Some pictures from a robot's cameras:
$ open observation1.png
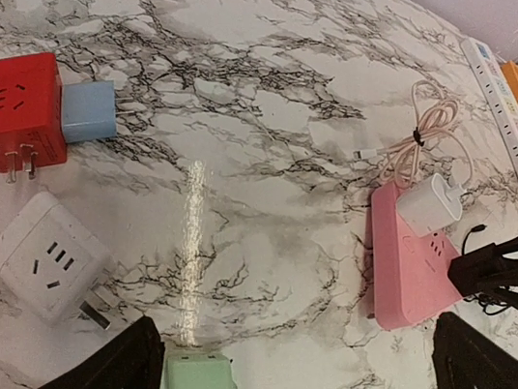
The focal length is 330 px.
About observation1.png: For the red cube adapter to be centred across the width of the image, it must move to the right.
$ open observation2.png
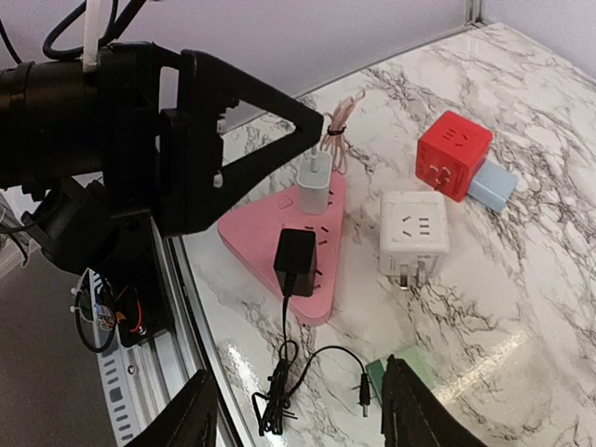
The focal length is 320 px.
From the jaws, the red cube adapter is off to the right as seen in the photo.
